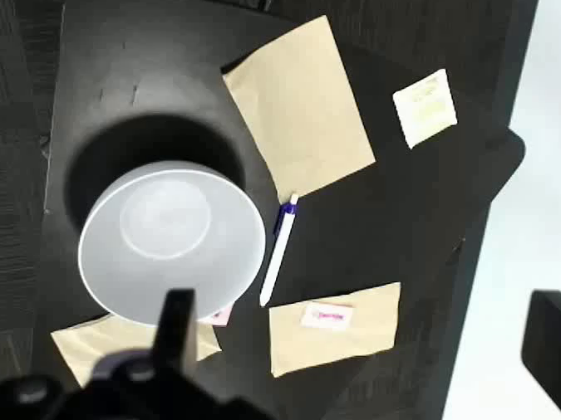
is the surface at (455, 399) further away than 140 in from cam nope
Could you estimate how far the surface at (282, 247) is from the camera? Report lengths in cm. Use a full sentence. In camera coordinates, the surface at (282, 247) has a depth of 64.6 cm.
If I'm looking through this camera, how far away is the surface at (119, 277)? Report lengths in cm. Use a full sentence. The depth of the surface at (119, 277) is 58.6 cm.
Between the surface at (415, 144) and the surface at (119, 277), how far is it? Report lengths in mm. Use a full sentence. The 3D distance between the surface at (119, 277) and the surface at (415, 144) comes to 331 mm.
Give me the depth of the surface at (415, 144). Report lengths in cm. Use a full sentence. The range from the camera to the surface at (415, 144) is 64.5 cm.
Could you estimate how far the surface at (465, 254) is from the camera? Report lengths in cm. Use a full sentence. The z-distance from the camera to the surface at (465, 254) is 206.2 cm.
